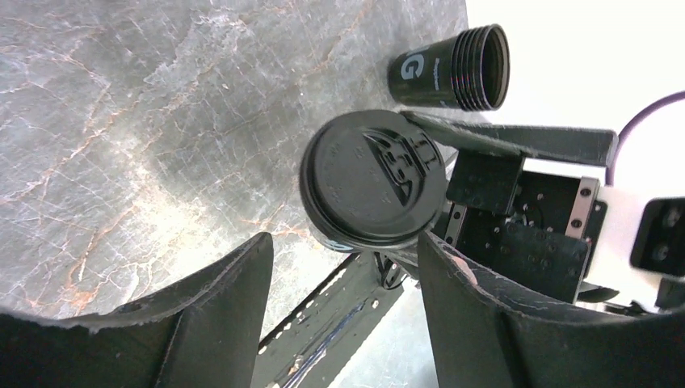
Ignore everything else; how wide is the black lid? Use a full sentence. The width of the black lid is 8.1cm.
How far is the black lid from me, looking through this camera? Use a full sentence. From the viewpoint of this photo, the black lid is 20.0cm away.
